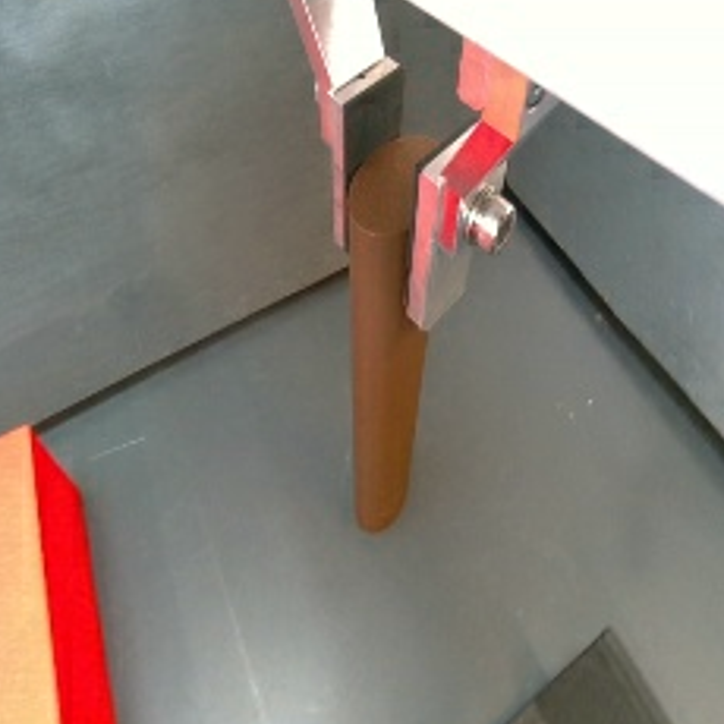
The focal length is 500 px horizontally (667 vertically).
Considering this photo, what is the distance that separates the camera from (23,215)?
0.822 feet

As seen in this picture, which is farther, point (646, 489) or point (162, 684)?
point (646, 489)

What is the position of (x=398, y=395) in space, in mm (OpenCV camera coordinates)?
(13, 9, 173)

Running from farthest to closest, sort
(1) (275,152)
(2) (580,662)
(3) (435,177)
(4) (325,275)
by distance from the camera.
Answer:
(4) (325,275), (1) (275,152), (2) (580,662), (3) (435,177)

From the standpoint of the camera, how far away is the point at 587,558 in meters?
0.24

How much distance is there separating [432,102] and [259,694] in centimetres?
27.7

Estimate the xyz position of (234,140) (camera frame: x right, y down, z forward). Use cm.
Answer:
(-7.3, -9.6, 28.3)

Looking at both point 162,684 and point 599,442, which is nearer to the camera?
point 162,684

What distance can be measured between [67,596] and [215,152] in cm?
18.4

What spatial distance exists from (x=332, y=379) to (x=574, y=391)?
139 mm

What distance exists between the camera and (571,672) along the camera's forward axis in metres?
0.19

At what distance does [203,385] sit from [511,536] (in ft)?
0.59

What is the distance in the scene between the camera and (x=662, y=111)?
0.210 ft

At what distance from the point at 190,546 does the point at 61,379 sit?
10.2 centimetres

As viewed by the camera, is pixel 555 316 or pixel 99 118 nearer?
pixel 99 118

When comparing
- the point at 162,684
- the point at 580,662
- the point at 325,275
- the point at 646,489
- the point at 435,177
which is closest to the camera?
the point at 435,177

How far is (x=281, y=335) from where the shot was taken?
30.0 centimetres

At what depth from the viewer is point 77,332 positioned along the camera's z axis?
26.6 cm

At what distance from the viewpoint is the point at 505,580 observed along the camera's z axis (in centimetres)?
23.3

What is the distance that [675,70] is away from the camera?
0.06 metres

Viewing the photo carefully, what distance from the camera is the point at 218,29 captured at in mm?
273

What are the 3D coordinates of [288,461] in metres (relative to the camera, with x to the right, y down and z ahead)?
(-0.039, 0.039, 0.262)

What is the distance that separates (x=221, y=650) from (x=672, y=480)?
0.23 metres
